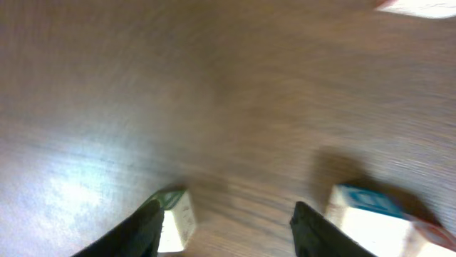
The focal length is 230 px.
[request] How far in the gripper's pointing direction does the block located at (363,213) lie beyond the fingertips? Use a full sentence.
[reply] Depth-wise, along the approach, the block located at (363,213) lies in front of the fingers by 2.5 cm.
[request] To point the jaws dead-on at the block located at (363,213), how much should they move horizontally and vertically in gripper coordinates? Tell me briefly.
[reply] It's 7.6 cm right and 2.4 cm down.
